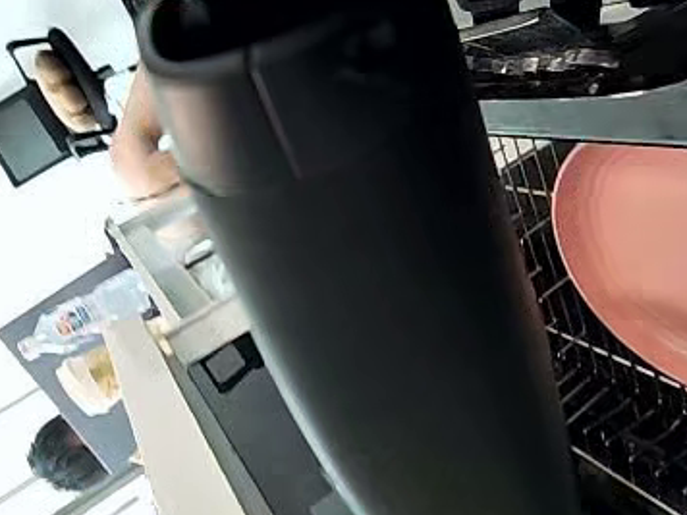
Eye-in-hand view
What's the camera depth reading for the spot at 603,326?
49.1cm
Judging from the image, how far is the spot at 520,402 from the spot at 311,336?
2.6cm
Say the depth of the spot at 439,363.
6.0cm
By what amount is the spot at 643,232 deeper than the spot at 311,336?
34.2cm
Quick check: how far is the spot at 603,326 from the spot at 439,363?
48.4cm
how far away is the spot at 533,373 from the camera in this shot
6.8cm
